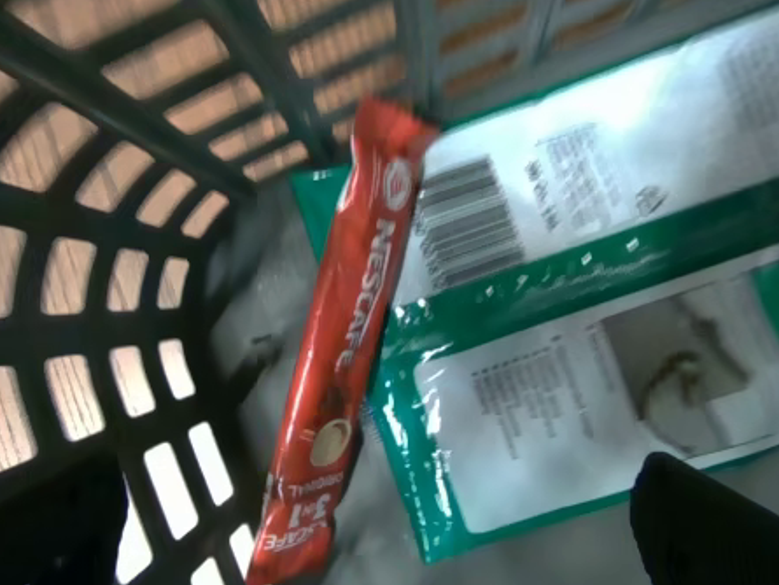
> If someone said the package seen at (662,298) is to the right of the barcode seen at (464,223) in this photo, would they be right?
yes
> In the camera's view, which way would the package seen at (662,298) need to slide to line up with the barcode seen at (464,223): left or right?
left
